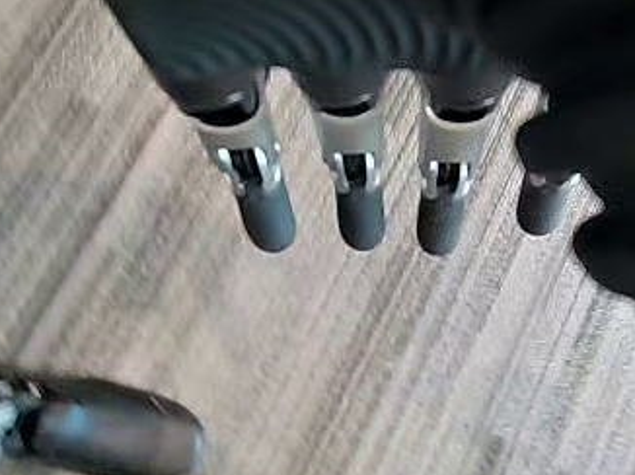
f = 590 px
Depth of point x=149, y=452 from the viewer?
Around 0.467 metres.
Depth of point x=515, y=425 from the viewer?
Around 0.532 metres.
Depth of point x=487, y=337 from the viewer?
Around 0.542 metres.
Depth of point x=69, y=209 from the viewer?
Around 0.542 metres.
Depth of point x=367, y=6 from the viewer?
Around 0.075 metres.
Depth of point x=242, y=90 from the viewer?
Around 0.122 metres.
